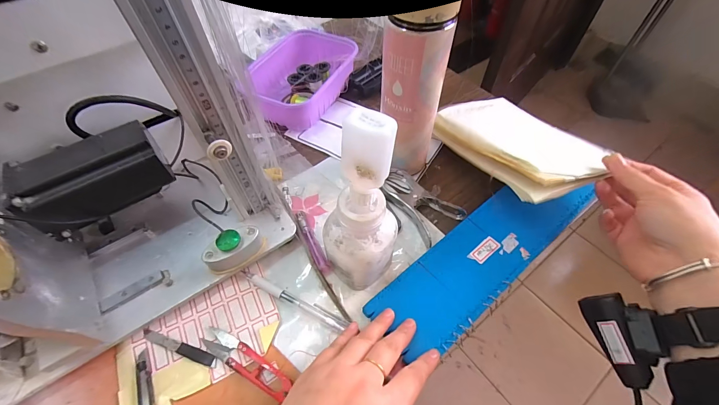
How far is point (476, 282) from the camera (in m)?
0.344
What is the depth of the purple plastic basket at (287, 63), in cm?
50.8
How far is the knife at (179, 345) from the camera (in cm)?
30.5
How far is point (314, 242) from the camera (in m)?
0.355
